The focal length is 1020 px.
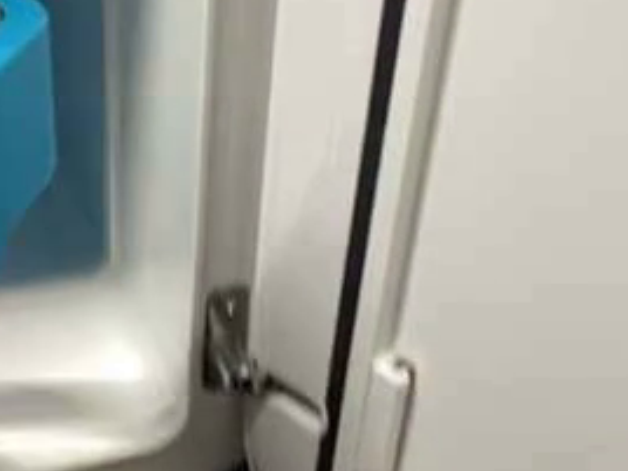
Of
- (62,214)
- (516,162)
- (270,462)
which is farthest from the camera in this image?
(62,214)

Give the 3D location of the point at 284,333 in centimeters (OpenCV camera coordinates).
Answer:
(-0.7, 2.4, 25.2)

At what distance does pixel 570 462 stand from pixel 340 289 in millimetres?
59

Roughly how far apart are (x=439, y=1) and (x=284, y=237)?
0.240ft

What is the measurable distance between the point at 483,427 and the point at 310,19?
94mm

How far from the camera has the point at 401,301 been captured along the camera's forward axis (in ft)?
0.750

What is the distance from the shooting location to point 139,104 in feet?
0.927

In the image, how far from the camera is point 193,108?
237 millimetres

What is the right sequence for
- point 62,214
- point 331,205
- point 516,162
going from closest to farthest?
1. point 516,162
2. point 331,205
3. point 62,214

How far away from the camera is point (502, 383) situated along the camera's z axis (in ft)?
0.717

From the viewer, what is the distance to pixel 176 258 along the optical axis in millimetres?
272

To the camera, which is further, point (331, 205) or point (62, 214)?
point (62, 214)

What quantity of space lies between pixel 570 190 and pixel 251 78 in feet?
0.249

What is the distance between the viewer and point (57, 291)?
33.2cm

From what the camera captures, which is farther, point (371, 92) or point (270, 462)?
point (270, 462)

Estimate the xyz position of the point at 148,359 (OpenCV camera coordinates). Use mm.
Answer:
(-49, 37, 301)

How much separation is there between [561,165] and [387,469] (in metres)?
0.091

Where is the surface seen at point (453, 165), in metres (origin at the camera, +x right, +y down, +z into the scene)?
(0.027, -0.014, 0.206)

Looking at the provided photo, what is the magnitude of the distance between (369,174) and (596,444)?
0.068 meters

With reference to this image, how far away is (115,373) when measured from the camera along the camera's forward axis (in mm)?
304

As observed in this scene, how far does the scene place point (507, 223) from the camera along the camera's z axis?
203 millimetres

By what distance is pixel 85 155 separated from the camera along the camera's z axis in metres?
0.338
